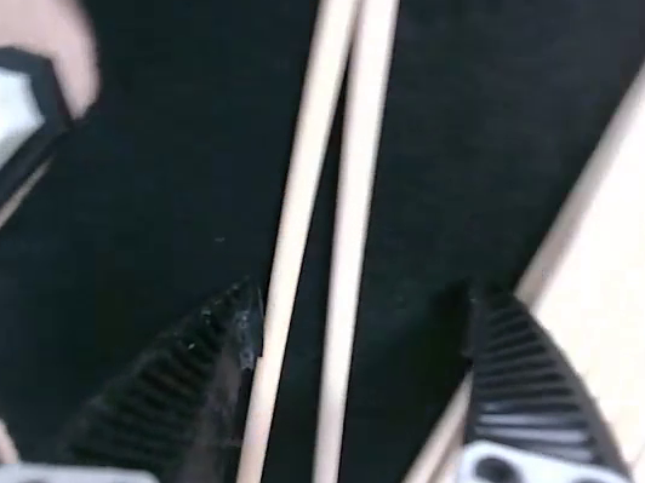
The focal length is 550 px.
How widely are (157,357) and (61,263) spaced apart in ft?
0.113

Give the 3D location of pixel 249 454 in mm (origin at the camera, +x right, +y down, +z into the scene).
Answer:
(-18, 53, 137)

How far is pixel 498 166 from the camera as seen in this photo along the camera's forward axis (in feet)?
0.361

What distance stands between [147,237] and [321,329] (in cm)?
4.3

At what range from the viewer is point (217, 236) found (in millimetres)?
115

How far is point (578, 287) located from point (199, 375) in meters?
0.081

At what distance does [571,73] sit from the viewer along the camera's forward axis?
10.3cm

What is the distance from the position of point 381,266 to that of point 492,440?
4.3 centimetres

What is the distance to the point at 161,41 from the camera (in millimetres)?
99

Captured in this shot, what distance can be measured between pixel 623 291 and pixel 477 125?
0.048 metres

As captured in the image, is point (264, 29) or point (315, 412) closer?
point (264, 29)

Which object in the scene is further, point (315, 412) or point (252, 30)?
point (315, 412)

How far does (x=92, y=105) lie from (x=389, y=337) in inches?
3.10

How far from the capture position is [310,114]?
10.4cm

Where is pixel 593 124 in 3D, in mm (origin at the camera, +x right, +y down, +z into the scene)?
(52, -23, 107)

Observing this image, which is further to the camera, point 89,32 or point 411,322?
point 411,322

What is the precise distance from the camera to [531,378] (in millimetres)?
95

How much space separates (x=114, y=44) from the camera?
0.099 m

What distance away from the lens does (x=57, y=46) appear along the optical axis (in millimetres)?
98

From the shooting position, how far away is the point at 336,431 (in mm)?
135

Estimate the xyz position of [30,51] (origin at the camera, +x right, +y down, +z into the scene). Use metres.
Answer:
(-0.053, -0.035, 0.098)
